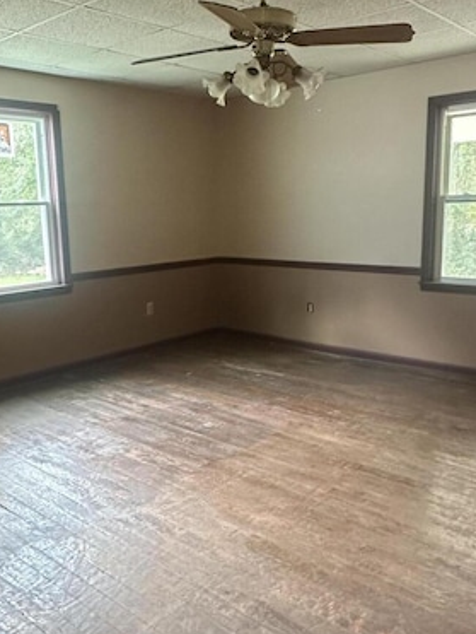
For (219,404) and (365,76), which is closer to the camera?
(219,404)

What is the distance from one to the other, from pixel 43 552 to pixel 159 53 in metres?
3.47

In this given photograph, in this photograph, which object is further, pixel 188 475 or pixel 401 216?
pixel 401 216

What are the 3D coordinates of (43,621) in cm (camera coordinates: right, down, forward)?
(-70, 109, 207)

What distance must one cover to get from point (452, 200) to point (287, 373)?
1.97 meters

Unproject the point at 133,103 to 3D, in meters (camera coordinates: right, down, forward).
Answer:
(-1.00, -2.02, 5.51)

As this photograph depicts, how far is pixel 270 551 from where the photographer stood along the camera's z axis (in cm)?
250

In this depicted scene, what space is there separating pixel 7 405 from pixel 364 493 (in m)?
2.75

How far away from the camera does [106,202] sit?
213 inches

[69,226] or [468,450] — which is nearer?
[468,450]

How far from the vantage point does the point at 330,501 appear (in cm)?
291

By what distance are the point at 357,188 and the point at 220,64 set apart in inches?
64.6

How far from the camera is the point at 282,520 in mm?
2745

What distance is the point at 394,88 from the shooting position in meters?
5.01

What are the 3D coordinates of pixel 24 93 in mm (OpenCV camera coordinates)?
(-1741, -1810, 4678)

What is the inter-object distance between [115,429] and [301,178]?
3.15 m

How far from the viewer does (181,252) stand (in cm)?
621

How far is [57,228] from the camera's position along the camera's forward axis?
5023 mm

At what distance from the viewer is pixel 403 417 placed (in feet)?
13.2

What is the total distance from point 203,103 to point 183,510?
4.61 metres

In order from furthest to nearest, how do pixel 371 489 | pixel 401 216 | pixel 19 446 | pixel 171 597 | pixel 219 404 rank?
pixel 401 216 → pixel 219 404 → pixel 19 446 → pixel 371 489 → pixel 171 597

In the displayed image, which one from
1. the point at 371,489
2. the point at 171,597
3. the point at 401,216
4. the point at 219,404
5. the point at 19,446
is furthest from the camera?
the point at 401,216

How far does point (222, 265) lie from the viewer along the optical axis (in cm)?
656
